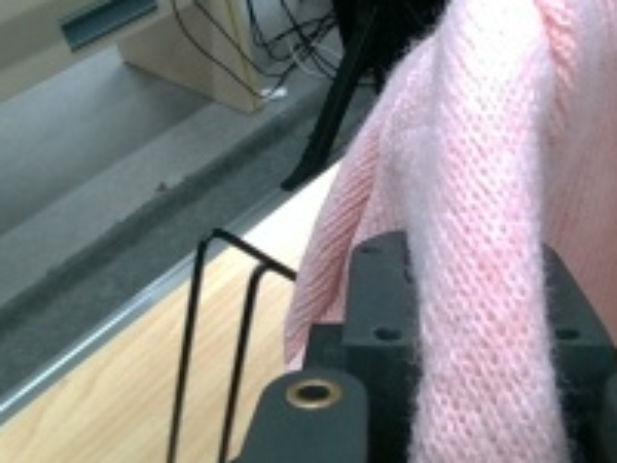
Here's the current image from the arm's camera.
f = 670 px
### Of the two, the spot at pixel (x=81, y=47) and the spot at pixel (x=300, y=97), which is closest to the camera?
spot at pixel (x=81, y=47)

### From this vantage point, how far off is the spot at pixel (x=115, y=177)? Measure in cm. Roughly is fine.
161

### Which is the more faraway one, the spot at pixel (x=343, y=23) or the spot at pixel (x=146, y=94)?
spot at pixel (x=146, y=94)

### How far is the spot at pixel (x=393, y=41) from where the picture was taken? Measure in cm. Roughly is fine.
148

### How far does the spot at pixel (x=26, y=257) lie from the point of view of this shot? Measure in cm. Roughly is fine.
144

